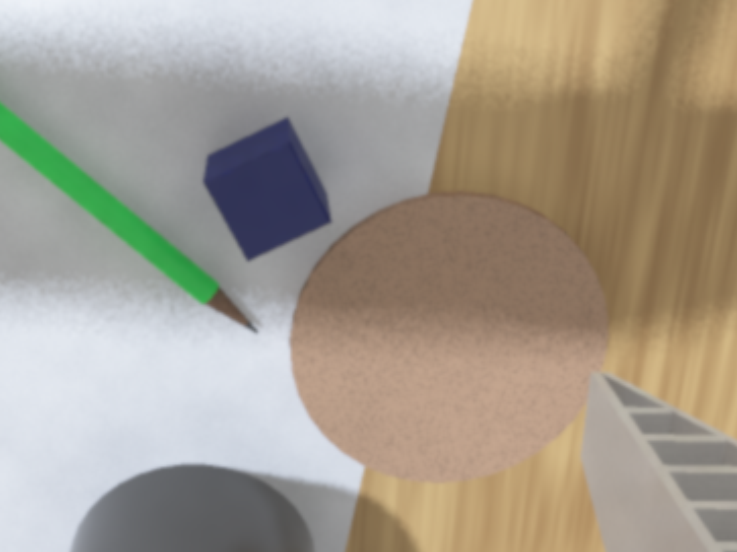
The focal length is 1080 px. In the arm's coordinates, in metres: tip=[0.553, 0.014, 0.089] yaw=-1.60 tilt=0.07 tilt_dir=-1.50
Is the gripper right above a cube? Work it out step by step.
Cube: at (266, 189)
Spot straight below the gripper: (273, 220)
Offset right in the picture ≈ -0.002 m
Offset up in the picture ≈ 0.008 m
Picture right, in the arm's axes = (cos(yaw), sin(yaw)) = (cos(-1.60), sin(-1.60)) = (-0.029, -1.000)
Picture up, in the arm's axes = (-sin(yaw), cos(yaw)) = (1.000, -0.029)
Move = offset right · picture right + offset up · picture up = -0.002 · (-0.029, -1.000) + 0.008 · (1.000, -0.029) = (0.008, 0.002) m
Target = tip + move = (0.553, 0.014) + (0.008, 0.002) = (0.561, 0.016) m
Distance to move = √(0.008² + 0.002²) = 0.008 m
Lined up (within 0.02 m)? 0.008 < 0.02, so yes
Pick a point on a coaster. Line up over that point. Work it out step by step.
Coaster: at (447, 337)
Spot straight below the gripper: (273, 220)
Offset right in the picture ≈ 0.051 m
Offset up in the picture ≈ -0.045 m
Picture right, in the arm's axes = (cos(yaw), sin(yaw)) = (cos(-1.60), sin(-1.60)) = (-0.029, -1.000)
Picture up, in the arm's axes = (-sin(yaw), cos(yaw)) = (1.000, -0.029)
Move = offset right · picture right + offset up · picture up = 0.051 · (-0.029, -1.000) + (-0.045) · (1.000, -0.029) = (-0.046, -0.050) m
Target = tip + move = (0.553, 0.014) + (-0.046, -0.050) = (0.507, -0.036) m
Distance to move = √((-0.046)² + (-0.050)²) = 0.068 m
Lined up before moving (within 0.02 m)? 0.068 ≥ 0.02, so no
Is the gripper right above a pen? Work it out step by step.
Pen: at (29, 145)
Spot straight below the gripper: (273, 220)
Offset right in the picture ≈ -0.063 m
Offset up in the picture ≈ 0.015 m
Picture right, in the arm's axes = (cos(yaw), sin(yaw)) = (cos(-1.60), sin(-1.60)) = (-0.029, -1.000)
Picture up, in the arm's axes = (-sin(yaw), cos(yaw)) = (1.000, -0.029)
Move = offset right · picture right + offset up · picture up = -0.063 · (-0.029, -1.000) + 0.015 · (1.000, -0.029) = (0.017, 0.063) m
Target = tip + move = (0.553, 0.014) + (0.017, 0.063) = (0.570, 0.077) m
Distance to move = √(0.017² + 0.063²) = 0.065 m
Lined up (within 0.02 m)? 0.065 ≥ 0.02, so no
